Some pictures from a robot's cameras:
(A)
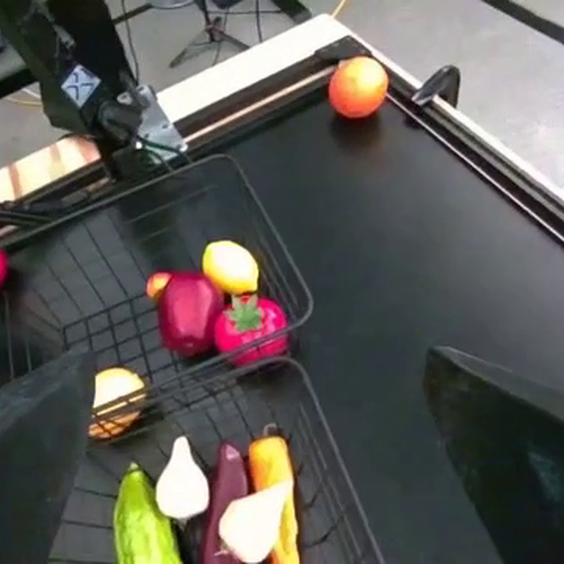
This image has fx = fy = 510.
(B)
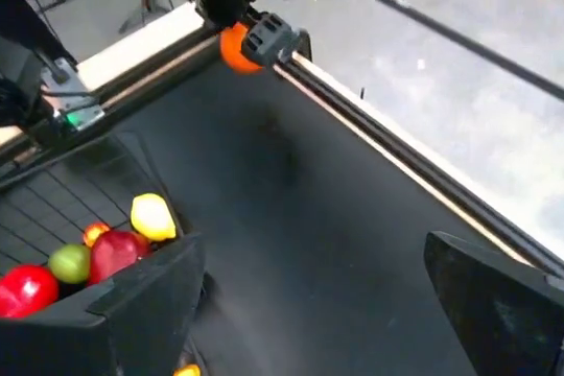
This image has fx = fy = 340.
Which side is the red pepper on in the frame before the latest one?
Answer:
Left.
